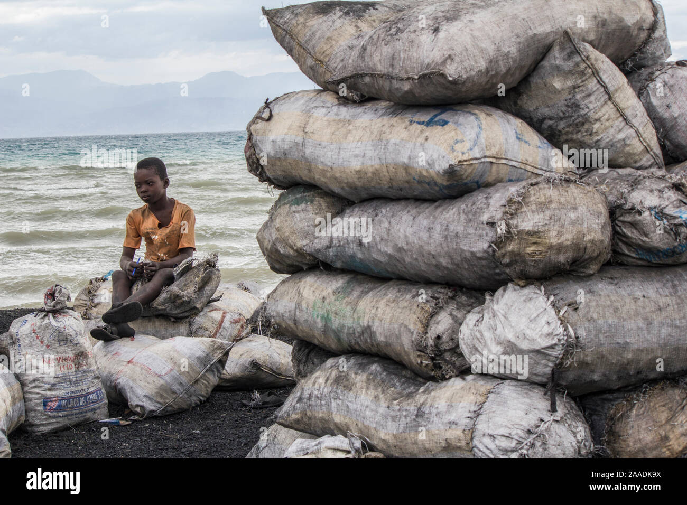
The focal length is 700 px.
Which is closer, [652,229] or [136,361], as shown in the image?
[652,229]

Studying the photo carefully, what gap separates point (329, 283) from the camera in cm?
374

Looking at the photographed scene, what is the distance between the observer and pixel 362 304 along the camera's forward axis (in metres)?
3.43

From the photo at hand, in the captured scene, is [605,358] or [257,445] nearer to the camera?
[605,358]

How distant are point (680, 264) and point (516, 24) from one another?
3.92 ft

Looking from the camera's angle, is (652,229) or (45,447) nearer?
(652,229)

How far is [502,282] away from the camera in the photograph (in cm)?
287

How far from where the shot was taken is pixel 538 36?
9.71 feet

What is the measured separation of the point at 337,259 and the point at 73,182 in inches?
777

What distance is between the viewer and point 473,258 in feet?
9.10

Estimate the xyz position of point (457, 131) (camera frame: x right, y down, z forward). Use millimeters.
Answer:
(468, -498, 2867)

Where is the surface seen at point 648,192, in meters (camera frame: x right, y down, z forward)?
(1.19, -0.23, 2.72)

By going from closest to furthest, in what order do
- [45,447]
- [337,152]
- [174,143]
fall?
[337,152] < [45,447] < [174,143]

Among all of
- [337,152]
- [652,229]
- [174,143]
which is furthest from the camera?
[174,143]

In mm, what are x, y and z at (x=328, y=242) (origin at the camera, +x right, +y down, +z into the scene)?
(-76, -54, 3648)

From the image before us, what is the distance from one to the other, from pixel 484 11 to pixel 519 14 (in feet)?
0.48

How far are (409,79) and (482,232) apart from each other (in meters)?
0.74

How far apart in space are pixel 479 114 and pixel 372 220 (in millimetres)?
762

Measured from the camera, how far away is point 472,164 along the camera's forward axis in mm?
2803

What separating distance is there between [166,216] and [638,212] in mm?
3673

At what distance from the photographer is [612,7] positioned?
3.15 meters

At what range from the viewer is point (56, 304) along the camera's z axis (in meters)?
4.31
